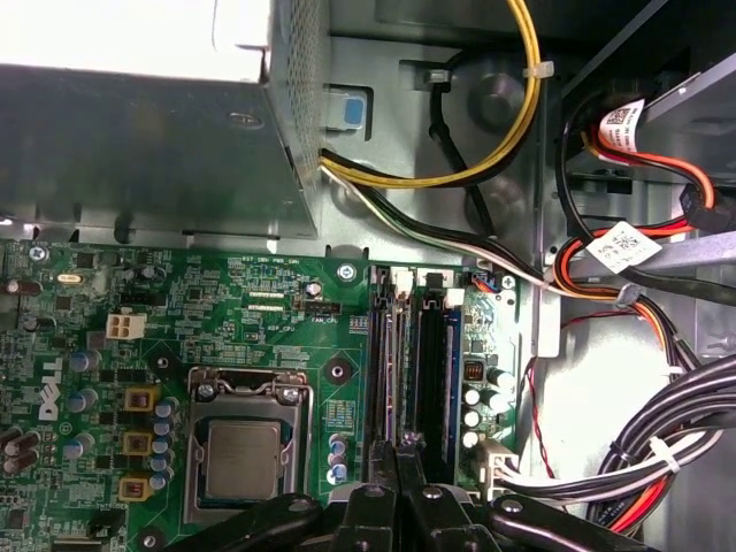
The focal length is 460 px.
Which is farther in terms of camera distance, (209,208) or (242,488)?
(242,488)

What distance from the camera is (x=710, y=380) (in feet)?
0.495

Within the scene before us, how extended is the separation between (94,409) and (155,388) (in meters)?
0.028

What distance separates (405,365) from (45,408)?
15.4cm

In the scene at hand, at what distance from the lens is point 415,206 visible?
0.705 feet

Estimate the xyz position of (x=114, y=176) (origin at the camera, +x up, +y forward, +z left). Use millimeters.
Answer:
(27, 115, 64)

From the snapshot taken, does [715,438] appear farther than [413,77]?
No

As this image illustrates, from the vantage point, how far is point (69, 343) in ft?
0.634

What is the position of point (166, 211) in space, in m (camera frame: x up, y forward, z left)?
(0.025, 0.159, 0.070)

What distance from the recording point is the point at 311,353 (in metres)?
0.199

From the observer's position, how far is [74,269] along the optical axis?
19.5 centimetres

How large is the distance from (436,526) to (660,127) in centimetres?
14.9

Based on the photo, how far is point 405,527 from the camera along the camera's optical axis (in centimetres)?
9.9

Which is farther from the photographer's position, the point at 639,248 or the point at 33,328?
the point at 33,328

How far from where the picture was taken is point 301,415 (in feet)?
0.638

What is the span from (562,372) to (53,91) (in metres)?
0.221

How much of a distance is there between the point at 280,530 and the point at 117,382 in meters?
0.140

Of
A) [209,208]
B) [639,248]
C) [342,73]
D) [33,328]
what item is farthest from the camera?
[342,73]

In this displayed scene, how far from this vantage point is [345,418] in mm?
199

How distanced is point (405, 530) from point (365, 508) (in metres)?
0.015

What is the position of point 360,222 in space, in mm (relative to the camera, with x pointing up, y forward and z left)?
(28, 213, 3)

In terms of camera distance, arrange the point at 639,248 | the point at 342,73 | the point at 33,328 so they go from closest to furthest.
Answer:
the point at 639,248
the point at 33,328
the point at 342,73

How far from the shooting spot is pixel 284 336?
19.9 cm
